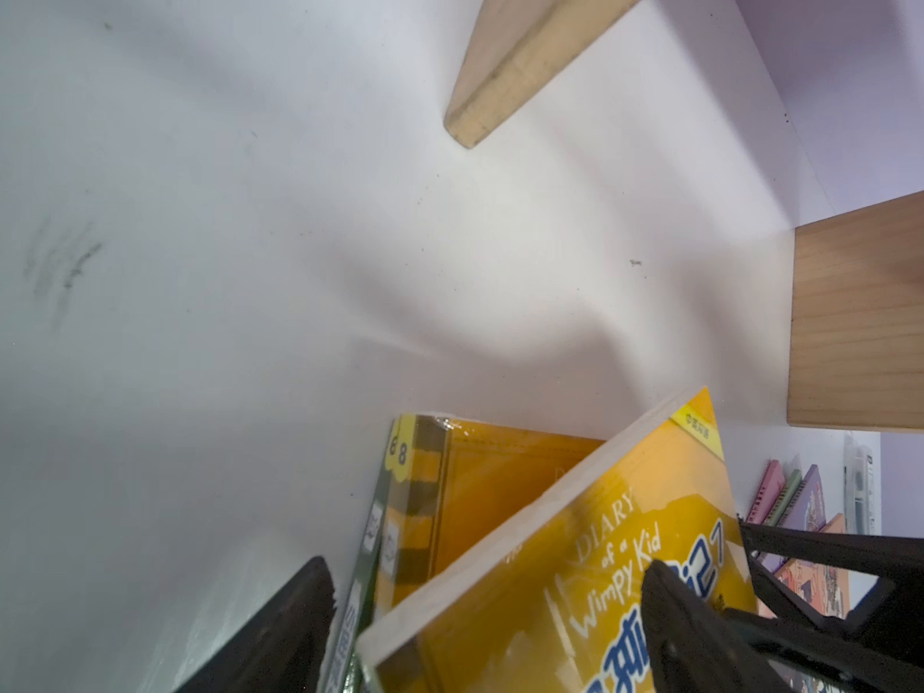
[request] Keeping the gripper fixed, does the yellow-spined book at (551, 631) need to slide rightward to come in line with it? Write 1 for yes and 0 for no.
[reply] 0
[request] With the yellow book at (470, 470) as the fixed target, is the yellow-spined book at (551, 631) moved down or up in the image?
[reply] up
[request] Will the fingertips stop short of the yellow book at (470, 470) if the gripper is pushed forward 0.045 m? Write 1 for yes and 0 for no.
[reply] 0
